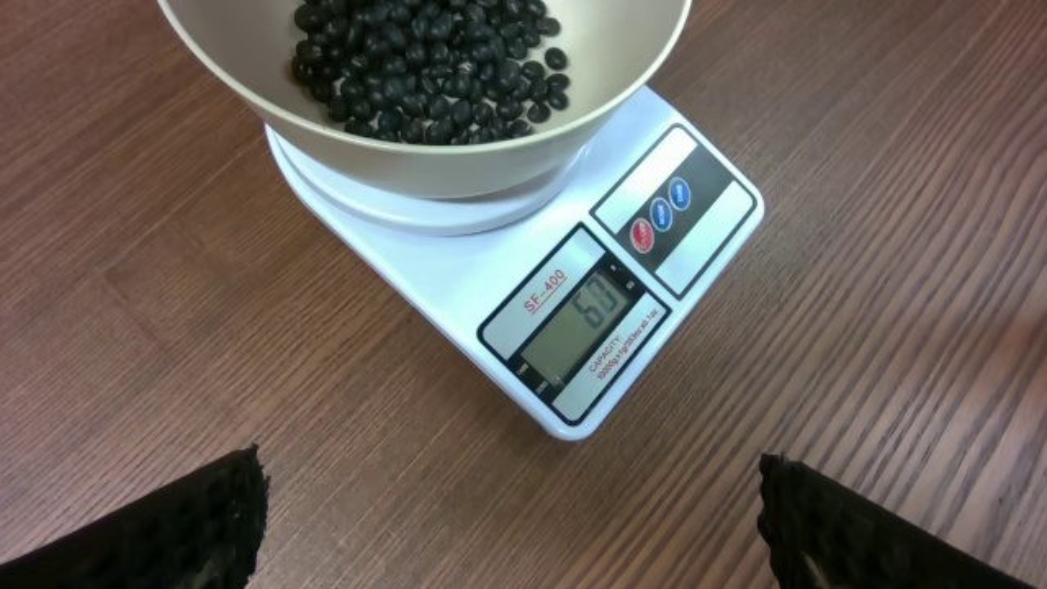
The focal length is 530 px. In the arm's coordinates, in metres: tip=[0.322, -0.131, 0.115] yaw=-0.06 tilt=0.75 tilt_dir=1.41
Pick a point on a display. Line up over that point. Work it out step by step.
Display: at (583, 321)
Spot straight below the gripper: (492, 468)
Gap right in the image ≈ 0.036 m
Gap up in the image ≈ 0.059 m
Image right, in the arm's axes = (cos(yaw), sin(yaw)) = (cos(-0.06), sin(-0.06)) = (0.998, -0.060)
Image up, in the arm's axes = (-sin(yaw), cos(yaw)) = (0.060, 0.998)
Move = gap right × image right + gap up × image up = 0.036 × (0.998, -0.060) + 0.059 × (0.060, 0.998) = (0.039, 0.057) m
Goal = tip + move = (0.322, -0.131) + (0.039, 0.057) = (0.361, -0.074) m
Distance to move = √(0.039² + 0.057²) = 0.069 m
Lined up before moving (within 0.02 m)? 0.069 ≥ 0.02, so no
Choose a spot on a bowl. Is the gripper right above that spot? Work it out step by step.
Bowl: at (619, 33)
Spot straight below the gripper: (492, 468)
Gap right in the image ≈ 0.043 m
Gap up in the image ≈ 0.165 m
Image right, in the arm's axes = (cos(yaw), sin(yaw)) = (cos(-0.06), sin(-0.06)) = (0.998, -0.060)
Image up, in the arm's axes = (-sin(yaw), cos(yaw)) = (0.060, 0.998)
Move = gap right × image right + gap up × image up = 0.043 × (0.998, -0.060) + 0.165 × (0.060, 0.998) = (0.053, 0.162) m
Goal = tip + move = (0.322, -0.131) + (0.053, 0.162) = (0.375, 0.031) m
Distance to move = √(0.053² + 0.162²) = 0.170 m
Lined up (within 0.02 m)? 0.170 ≥ 0.02, so no
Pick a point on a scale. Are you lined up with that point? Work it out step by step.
Scale: at (558, 270)
Spot straight below the gripper: (492, 468)
Gap right in the image ≈ 0.024 m
Gap up in the image ≈ 0.080 m
Image right, in the arm's axes = (cos(yaw), sin(yaw)) = (cos(-0.06), sin(-0.06)) = (0.998, -0.060)
Image up, in the arm's axes = (-sin(yaw), cos(yaw)) = (0.060, 0.998)
Move = gap right × image right + gap up × image up = 0.024 × (0.998, -0.060) + 0.080 × (0.060, 0.998) = (0.029, 0.078) m
Goal = tip + move = (0.322, -0.131) + (0.029, 0.078) = (0.351, -0.053) m
Distance to move = √(0.029² + 0.078²) = 0.083 m
Lined up (within 0.02 m)? 0.083 ≥ 0.02, so no
